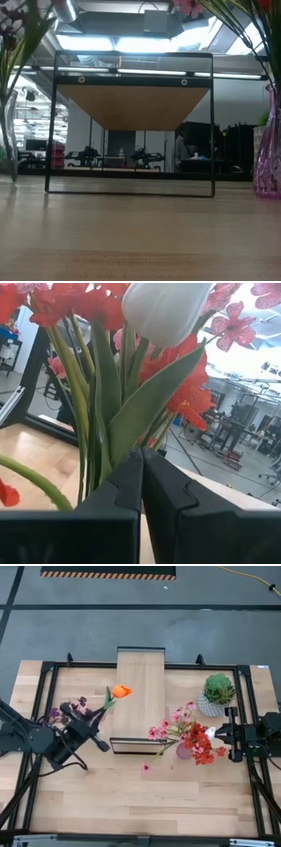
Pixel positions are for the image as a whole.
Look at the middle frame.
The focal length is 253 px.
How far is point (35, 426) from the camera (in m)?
0.779
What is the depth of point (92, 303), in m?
0.119
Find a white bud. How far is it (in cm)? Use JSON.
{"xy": [165, 311], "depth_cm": 10.1}
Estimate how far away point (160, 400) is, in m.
0.115
